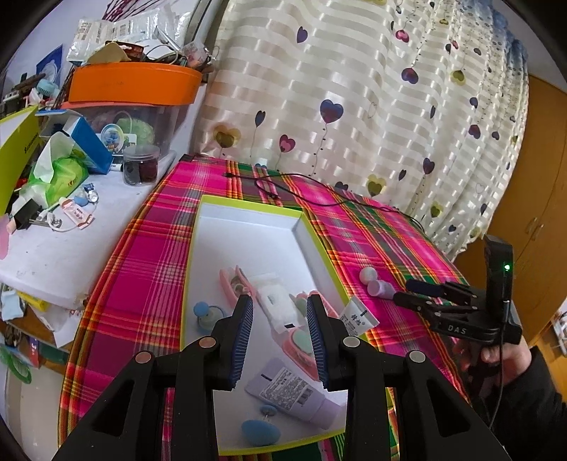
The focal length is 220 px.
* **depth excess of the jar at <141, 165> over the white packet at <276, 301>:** 10.0 cm
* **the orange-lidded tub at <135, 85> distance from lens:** 23.8 cm
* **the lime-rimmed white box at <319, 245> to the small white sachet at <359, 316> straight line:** 13.5 cm
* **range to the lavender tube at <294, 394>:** 13.1 cm
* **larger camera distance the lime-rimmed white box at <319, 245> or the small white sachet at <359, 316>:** The lime-rimmed white box
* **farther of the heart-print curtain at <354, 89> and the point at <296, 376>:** The heart-print curtain at <354, 89>
